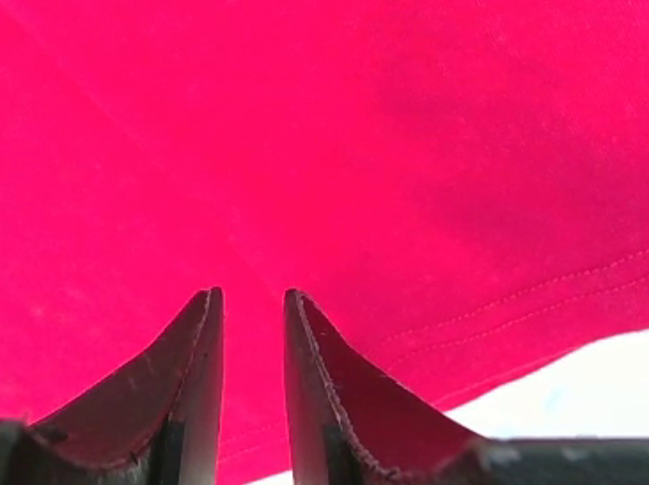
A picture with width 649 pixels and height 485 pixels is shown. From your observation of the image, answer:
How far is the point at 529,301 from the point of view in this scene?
7.39 inches

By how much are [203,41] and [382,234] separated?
0.215ft

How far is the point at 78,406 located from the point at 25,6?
0.111 m

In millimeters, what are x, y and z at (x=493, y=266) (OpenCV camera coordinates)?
(43, 6, 184)

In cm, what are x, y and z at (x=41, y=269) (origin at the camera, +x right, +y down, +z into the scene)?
(-8.2, 0.8, 19.6)

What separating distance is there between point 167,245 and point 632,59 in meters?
0.120

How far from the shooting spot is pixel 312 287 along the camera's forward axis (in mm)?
192

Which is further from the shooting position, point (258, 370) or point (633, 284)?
point (258, 370)

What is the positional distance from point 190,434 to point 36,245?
0.125m

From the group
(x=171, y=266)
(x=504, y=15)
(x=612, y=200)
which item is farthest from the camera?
(x=171, y=266)

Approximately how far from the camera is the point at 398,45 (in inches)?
6.07

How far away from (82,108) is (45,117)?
0.011 metres

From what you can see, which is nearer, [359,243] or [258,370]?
[359,243]

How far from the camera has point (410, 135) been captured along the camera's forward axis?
0.544 feet

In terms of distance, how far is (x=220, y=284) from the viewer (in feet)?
0.636

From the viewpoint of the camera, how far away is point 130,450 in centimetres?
6.5

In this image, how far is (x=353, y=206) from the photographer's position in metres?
0.177

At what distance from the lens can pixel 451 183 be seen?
171mm

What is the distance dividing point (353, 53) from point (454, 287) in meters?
0.068

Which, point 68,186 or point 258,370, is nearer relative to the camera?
point 68,186

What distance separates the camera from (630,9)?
14.7 cm

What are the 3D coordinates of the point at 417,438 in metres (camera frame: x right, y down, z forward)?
(0.010, 0.021, 0.076)

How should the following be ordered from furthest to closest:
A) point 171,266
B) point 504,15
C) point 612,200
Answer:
point 171,266 → point 612,200 → point 504,15
